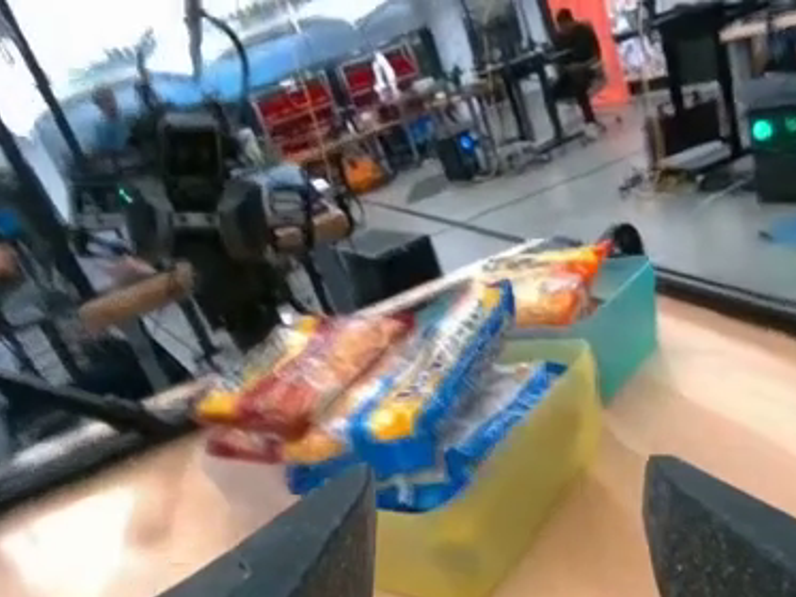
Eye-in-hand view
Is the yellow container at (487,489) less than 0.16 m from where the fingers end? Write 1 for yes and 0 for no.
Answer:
0
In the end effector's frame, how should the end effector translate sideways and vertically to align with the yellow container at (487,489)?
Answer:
right: 0.012 m, then down: 0.120 m
